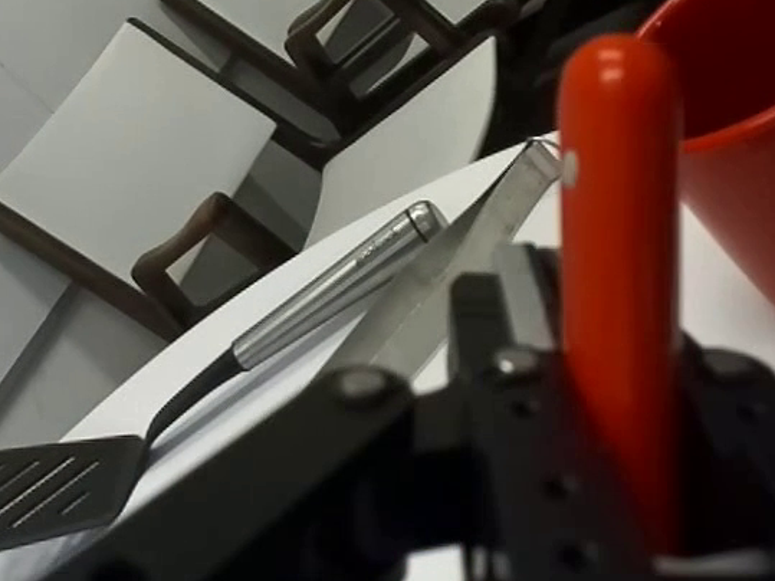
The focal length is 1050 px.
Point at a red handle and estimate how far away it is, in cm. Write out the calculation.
Location: (616, 98)
Opposite edges: (561, 294), (676, 294)
Span in the image = 676 - 561 = 115 px
True span ≈ 1.3 cm
Distance from the camera = focal length × true span / span in the image = 1050 × 1.3 / 115 = 11.9 cm
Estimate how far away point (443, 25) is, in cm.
167.8
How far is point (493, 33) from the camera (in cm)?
159.1
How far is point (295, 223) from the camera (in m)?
2.076
